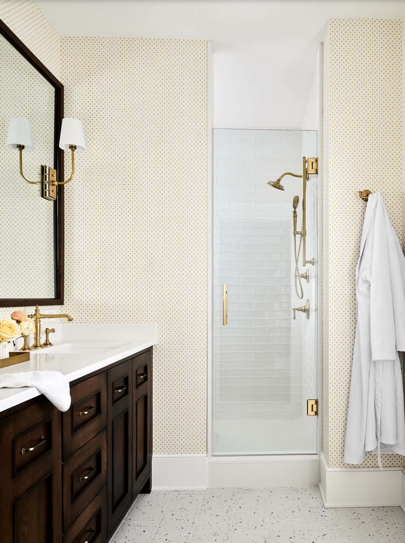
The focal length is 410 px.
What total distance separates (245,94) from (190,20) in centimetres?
86

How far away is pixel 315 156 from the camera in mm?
2488

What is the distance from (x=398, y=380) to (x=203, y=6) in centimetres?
223

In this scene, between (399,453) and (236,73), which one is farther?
(236,73)

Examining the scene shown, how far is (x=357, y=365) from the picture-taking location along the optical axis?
219cm

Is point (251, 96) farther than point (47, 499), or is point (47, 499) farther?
point (251, 96)

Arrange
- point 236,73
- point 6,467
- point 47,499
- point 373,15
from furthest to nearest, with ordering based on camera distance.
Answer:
point 236,73, point 373,15, point 47,499, point 6,467

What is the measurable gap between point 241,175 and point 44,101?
1191mm

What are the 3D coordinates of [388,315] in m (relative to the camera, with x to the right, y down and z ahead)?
(0.96, 0.23, 2.10)

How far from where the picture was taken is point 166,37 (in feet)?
8.04

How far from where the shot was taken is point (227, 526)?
78.7 inches

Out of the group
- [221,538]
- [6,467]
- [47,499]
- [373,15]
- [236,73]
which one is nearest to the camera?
[6,467]

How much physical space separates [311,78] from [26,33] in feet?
6.05

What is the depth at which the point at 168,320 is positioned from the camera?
2422 mm

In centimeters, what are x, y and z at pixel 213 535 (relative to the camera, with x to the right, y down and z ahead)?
(5, 125, 192)

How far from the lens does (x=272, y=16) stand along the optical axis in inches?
87.4

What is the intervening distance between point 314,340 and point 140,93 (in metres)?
1.83

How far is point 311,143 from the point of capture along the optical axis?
2.48m

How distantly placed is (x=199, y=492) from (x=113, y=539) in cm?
60

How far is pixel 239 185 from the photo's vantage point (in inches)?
96.9

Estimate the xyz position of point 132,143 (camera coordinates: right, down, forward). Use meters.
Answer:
(-0.42, -0.78, 2.45)

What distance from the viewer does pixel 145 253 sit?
7.98 feet

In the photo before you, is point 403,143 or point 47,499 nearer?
point 47,499
